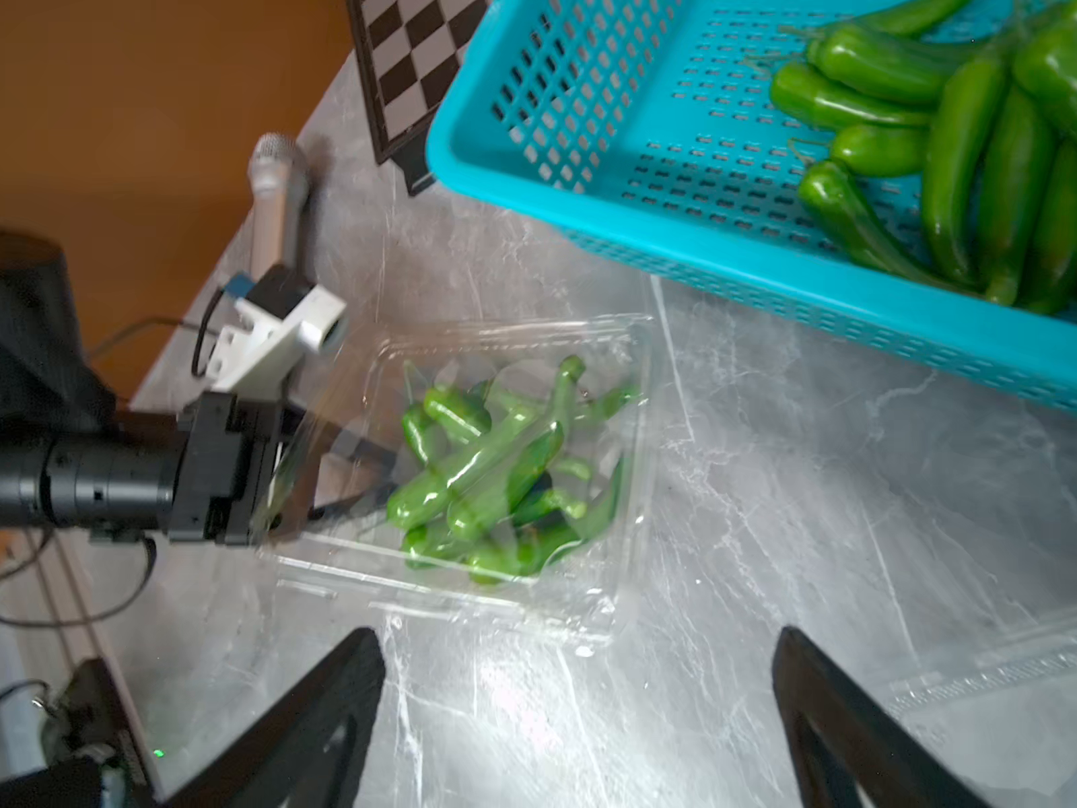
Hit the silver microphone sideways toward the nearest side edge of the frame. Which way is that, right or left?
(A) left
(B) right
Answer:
A
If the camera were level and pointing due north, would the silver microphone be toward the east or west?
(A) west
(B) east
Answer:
A
